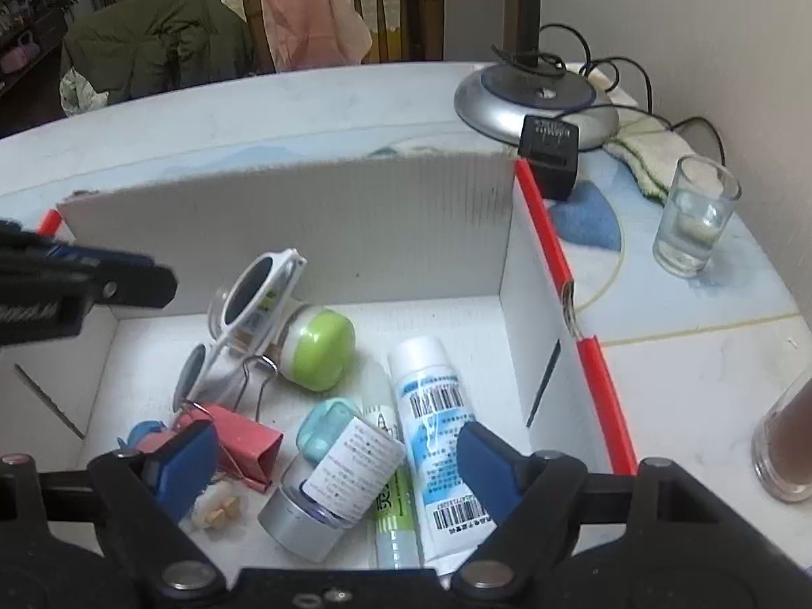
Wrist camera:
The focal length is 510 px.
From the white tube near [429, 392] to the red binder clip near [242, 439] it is 9.7cm.
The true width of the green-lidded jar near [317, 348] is 4.3cm.
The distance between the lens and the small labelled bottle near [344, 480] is 21.0cm.
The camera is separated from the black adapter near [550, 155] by 36.6cm.
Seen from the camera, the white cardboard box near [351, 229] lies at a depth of 29.2cm.
